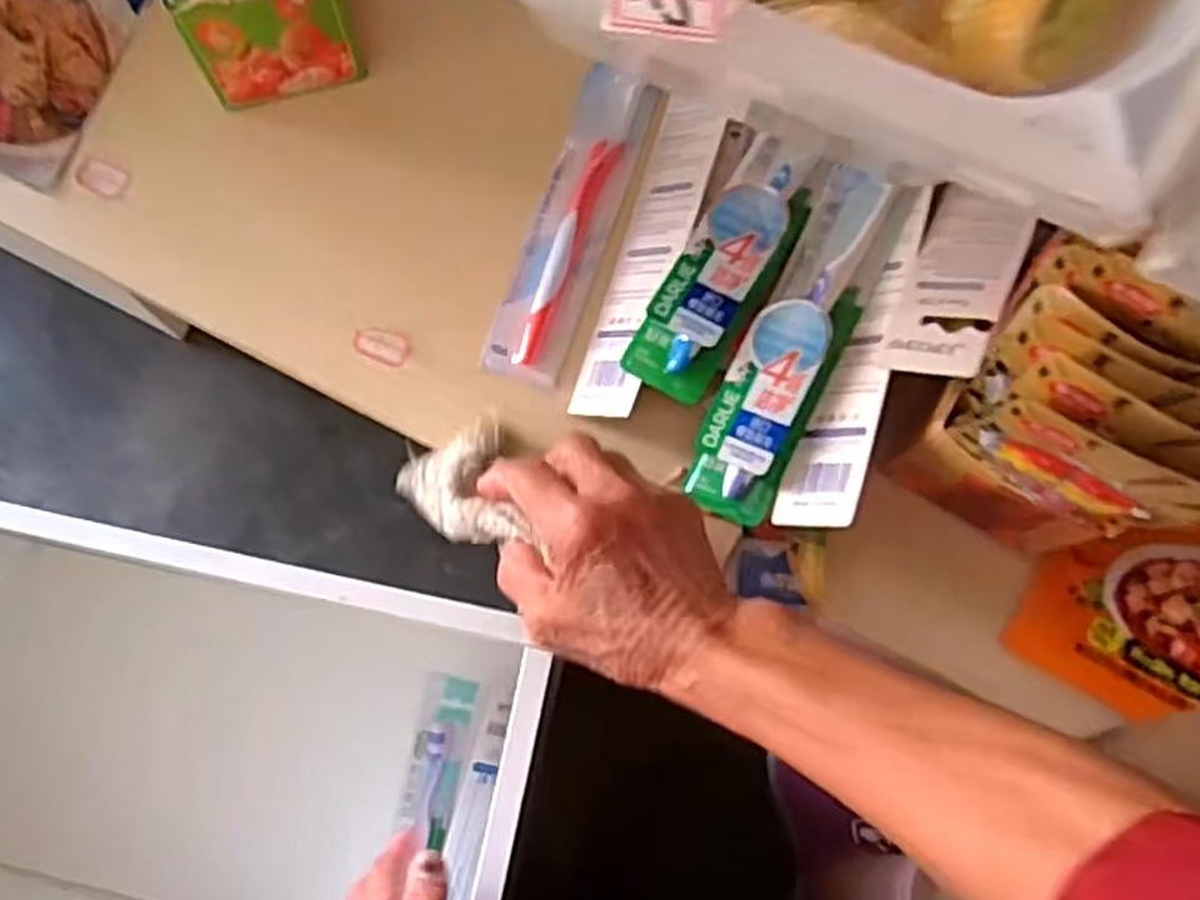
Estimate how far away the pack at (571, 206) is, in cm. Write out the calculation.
Edges: (626, 70), (514, 378)
Physical span: about 16.7 cm
Span in the image = sqrt((626 - 514)^2 + (378 - 70)^2) = 328 px
Focal length: about 920 px
Distance from the camera = focal length * physical span / span in the image = 920 * 16.7 / 328 = 46.8 cm
